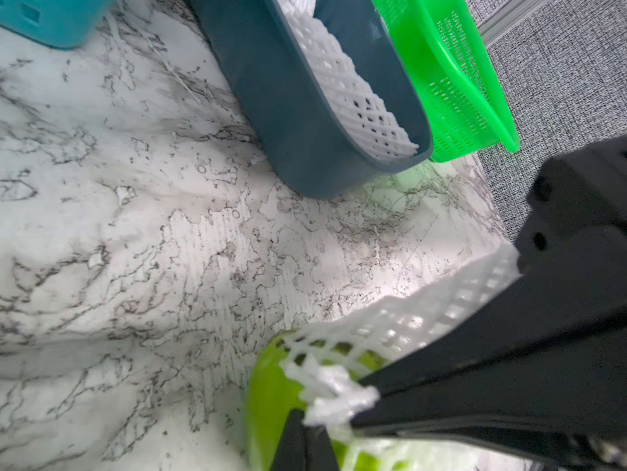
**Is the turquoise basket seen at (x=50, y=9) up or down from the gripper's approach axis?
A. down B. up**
B.

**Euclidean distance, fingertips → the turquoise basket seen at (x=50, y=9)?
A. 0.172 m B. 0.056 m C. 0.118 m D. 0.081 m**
A.

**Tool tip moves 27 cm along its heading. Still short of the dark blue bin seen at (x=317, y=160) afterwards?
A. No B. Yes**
A.

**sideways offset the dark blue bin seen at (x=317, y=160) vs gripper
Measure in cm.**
right: 1.2 cm

